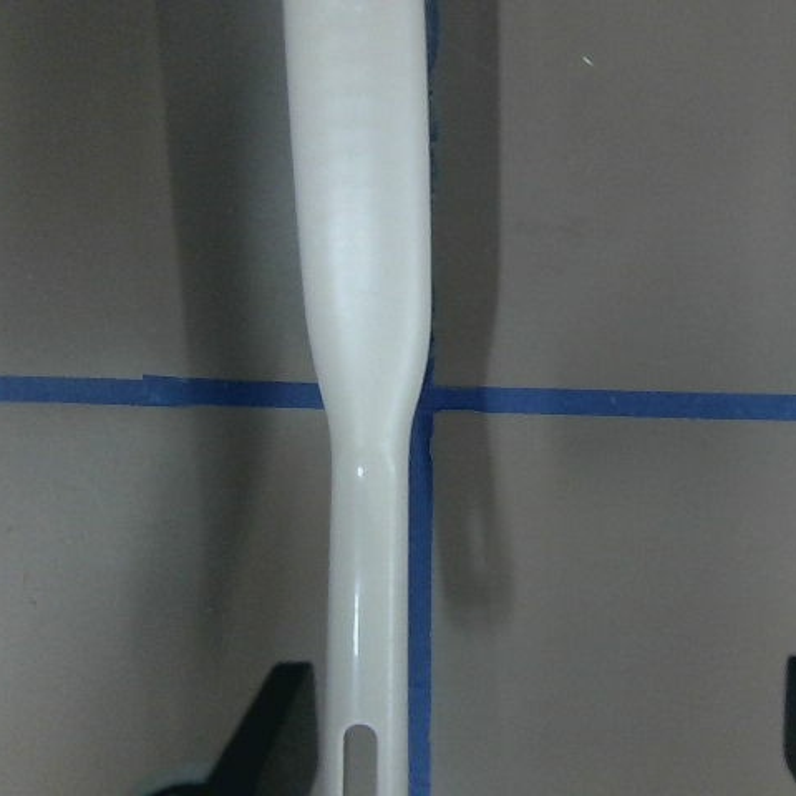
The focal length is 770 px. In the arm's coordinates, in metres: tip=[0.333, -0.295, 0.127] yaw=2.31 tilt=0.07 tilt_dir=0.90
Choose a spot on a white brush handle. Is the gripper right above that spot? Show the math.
White brush handle: pixel (357, 50)
Going straight down, the gripper lands at: (520, 490)
Error right in the picture ≈ -0.043 m
Error up in the picture ≈ 0.142 m
Picture right, in the arm's axes = (cos(yaw), sin(yaw)) = (cos(2.31), sin(2.31)) = (-0.674, 0.739)
Picture up, in the arm's axes = (-sin(yaw), cos(yaw)) = (-0.739, -0.674)
Move = error right * picture right + error up * picture up = -0.043 * (-0.674, 0.739) + 0.142 * (-0.739, -0.674) = (-0.076, -0.127) m
Target = tip + move = (0.333, -0.295) + (-0.076, -0.127) = (0.257, -0.422) m
Length of the move = sqrt((-0.076)^2 + (-0.127)^2) = 0.148 m
Lined up (within 0.02 m)? 0.148 >= 0.02, so no
